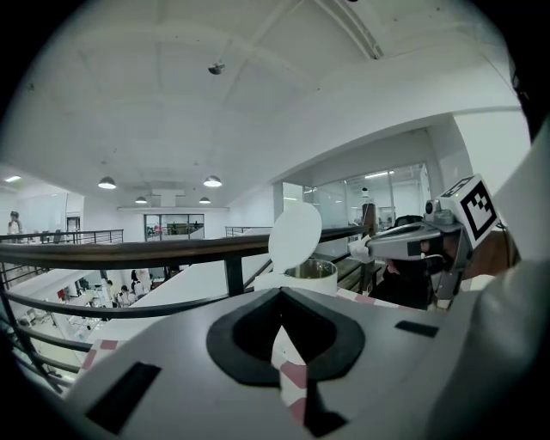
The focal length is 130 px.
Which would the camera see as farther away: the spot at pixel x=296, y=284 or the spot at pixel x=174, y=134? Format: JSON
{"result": "spot at pixel x=174, y=134"}
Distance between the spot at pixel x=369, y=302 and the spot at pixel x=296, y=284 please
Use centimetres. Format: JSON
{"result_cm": 45.6}
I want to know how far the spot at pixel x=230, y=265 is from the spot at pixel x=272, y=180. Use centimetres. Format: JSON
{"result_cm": 290.3}
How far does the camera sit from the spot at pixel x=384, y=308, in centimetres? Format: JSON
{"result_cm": 5.2}
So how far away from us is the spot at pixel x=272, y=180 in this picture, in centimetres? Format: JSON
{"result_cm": 308.9}
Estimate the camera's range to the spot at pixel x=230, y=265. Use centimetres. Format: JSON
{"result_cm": 44.4}
